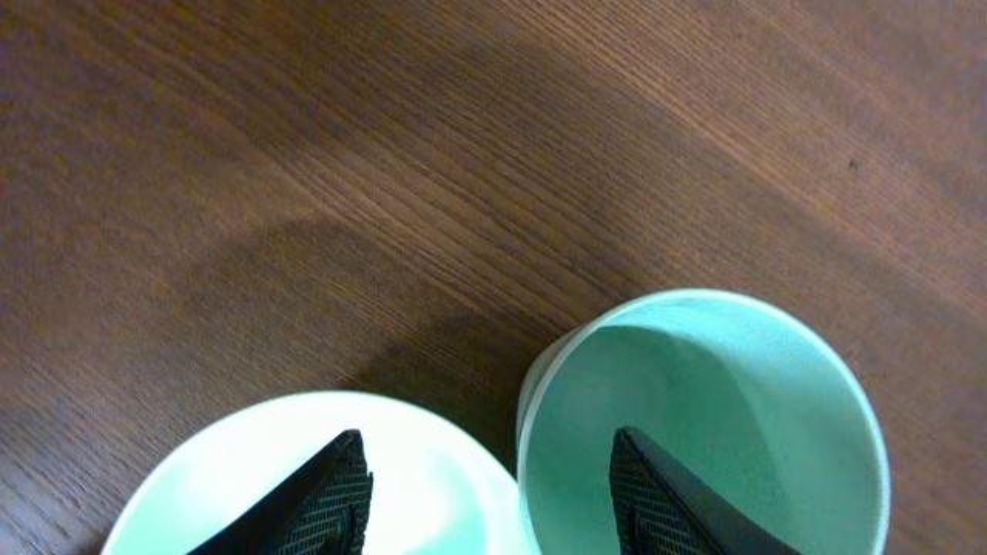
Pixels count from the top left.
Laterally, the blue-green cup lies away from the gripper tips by 5.9 cm to the right.
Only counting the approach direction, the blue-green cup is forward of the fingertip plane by 7.4 cm.
